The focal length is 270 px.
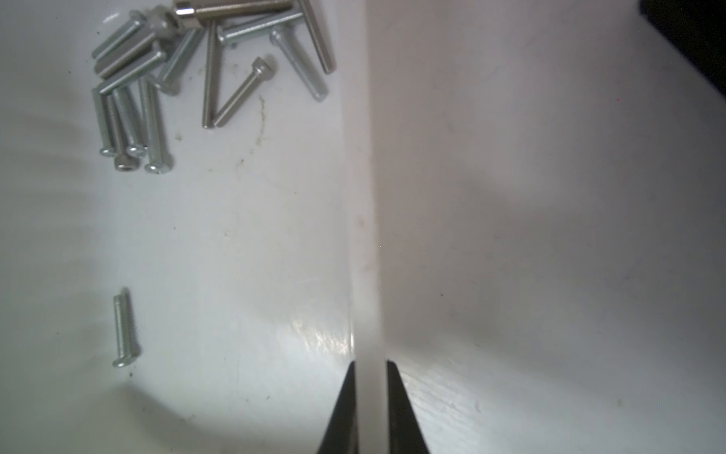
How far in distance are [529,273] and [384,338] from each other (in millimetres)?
67

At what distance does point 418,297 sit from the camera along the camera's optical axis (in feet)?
0.40

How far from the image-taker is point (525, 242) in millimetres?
113

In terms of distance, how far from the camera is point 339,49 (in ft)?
0.39

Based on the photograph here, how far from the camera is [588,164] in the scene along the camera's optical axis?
108 millimetres

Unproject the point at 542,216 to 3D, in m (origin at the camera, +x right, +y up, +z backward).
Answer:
(0.074, 0.004, -0.111)

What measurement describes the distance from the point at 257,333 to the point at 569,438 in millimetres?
143

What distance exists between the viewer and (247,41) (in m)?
0.12

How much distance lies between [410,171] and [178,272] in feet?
0.40

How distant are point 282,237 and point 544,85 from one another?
0.416ft

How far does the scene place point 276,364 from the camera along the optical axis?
5.12 inches

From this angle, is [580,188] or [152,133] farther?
[152,133]

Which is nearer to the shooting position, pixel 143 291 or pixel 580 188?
pixel 580 188

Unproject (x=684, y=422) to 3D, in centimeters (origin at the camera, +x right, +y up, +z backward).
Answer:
(12.5, -7.1, -10.5)

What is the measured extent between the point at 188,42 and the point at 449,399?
7.62 inches

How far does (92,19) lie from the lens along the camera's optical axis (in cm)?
13.2

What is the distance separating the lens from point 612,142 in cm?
10.6

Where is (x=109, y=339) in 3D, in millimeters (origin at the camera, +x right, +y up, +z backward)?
(-133, -55, -143)

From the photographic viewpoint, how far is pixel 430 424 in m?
0.12

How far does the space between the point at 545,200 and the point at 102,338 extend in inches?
8.77
